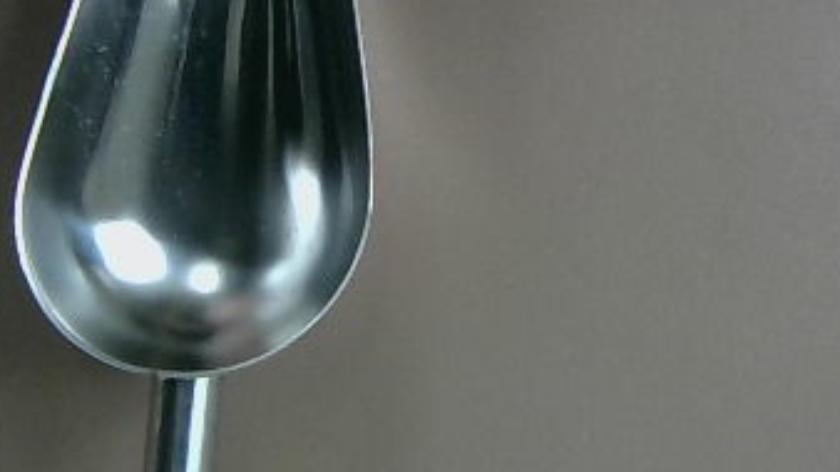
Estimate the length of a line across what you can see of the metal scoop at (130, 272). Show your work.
Physical size ≈ 8.6 cm
Edges: (12, 235), (309, 328)
Apparent size = √((309 − 12)² + (328 − 235)²) = 311 px
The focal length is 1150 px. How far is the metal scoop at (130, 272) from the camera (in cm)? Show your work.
Depth = focal length × physical size / apparent size = 1150 × 8.6 / 311 = 31.8 cm
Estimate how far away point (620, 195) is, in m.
0.360
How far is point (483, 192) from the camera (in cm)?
36.0
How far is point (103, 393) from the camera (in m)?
0.360
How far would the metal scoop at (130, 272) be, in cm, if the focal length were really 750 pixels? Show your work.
Depth = focal length × physical size / apparent size = 750 × 8.6 / 311 = 20.7 cm
